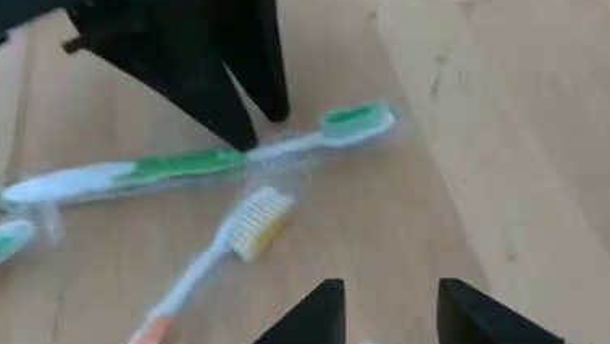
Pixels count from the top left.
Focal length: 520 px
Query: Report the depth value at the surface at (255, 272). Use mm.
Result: 205 mm
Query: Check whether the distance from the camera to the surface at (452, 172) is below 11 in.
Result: yes
